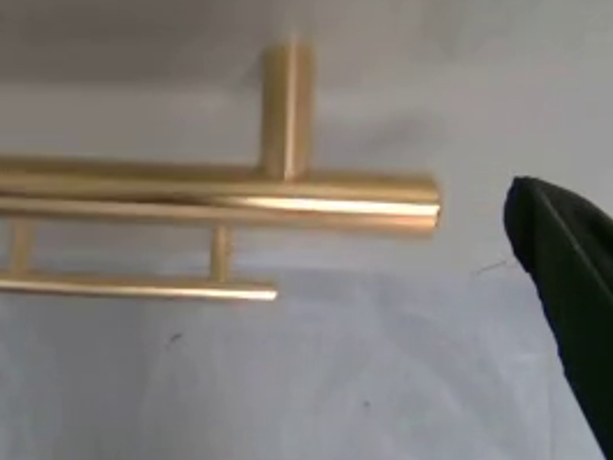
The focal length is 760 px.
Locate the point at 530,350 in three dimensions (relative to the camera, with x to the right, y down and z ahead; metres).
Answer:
(0.160, 0.088, 0.597)

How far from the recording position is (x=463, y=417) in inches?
23.04

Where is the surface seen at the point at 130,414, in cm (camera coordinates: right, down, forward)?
(-13.0, 13.6, 54.8)

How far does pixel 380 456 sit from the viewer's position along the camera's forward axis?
572 millimetres

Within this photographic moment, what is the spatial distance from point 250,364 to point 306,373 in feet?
0.136

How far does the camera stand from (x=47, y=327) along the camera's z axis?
547mm

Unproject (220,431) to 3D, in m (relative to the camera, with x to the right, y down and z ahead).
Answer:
(-0.064, 0.147, 0.557)

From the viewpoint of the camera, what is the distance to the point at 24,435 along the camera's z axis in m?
0.534

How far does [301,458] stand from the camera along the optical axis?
56.3 cm

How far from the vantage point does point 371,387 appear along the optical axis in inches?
22.74

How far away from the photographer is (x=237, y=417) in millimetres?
560

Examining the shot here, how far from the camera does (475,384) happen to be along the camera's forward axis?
0.589 m

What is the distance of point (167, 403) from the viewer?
0.554m
